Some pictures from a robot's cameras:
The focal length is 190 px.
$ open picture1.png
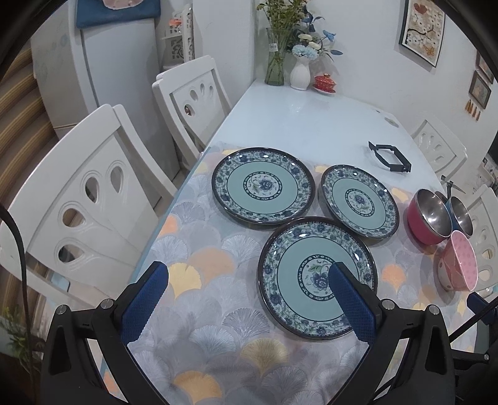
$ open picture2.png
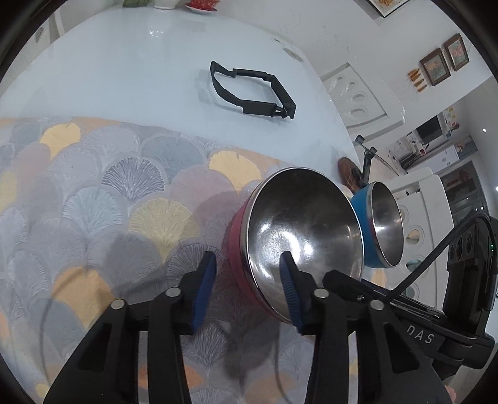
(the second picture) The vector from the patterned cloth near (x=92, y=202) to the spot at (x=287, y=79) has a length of 44.1 cm.
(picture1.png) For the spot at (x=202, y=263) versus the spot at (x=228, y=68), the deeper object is the spot at (x=228, y=68).
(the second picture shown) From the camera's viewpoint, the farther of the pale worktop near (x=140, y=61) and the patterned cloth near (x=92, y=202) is the pale worktop.
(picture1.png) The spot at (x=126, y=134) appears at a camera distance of 30.7 cm.
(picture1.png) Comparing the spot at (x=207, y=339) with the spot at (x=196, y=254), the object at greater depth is the spot at (x=196, y=254).
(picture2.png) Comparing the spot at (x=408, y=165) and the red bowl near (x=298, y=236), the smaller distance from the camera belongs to the red bowl near (x=298, y=236).
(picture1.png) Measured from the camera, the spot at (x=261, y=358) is 17.0 cm away.
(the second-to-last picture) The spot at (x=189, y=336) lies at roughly 18.3 cm from the camera.
